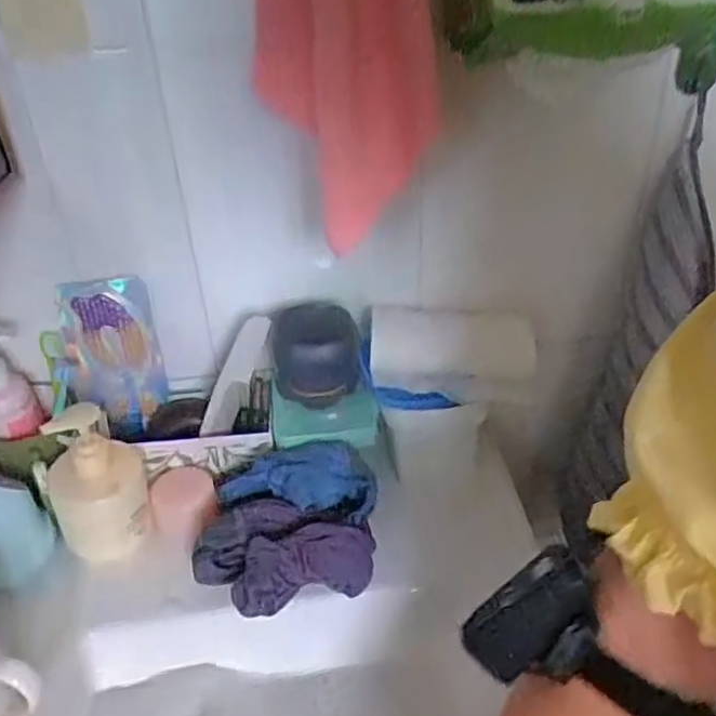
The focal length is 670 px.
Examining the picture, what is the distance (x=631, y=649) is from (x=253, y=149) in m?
0.48

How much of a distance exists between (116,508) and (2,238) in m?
0.26

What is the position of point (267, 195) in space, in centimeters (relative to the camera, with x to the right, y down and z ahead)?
(-9.1, -16.4, 67.8)

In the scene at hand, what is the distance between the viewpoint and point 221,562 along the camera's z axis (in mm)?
536

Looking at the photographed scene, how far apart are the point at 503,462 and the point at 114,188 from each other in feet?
1.35

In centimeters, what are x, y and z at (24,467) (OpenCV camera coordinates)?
(-28.7, 9.4, 57.6)

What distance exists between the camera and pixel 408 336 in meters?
0.61

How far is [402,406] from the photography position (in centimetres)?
59.1

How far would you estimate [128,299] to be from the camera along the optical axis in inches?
23.74

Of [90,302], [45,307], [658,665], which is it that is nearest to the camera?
[658,665]

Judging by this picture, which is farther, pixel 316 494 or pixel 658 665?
pixel 316 494

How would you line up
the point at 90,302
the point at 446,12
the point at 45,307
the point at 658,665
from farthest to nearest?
the point at 45,307 > the point at 90,302 > the point at 446,12 > the point at 658,665

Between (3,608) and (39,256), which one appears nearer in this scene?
(3,608)

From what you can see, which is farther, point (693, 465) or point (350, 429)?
point (350, 429)

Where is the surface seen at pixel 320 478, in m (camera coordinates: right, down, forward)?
(-0.031, 0.101, 0.564)

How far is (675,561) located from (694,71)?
0.44m

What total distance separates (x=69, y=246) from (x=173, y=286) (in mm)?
134

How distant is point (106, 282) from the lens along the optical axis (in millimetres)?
588

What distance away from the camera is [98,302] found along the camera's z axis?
0.59 metres

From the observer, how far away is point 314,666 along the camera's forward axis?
54.7 cm

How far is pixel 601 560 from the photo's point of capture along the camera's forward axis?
32.9 cm

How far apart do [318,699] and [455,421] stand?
25.1 centimetres

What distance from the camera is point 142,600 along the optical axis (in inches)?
22.29
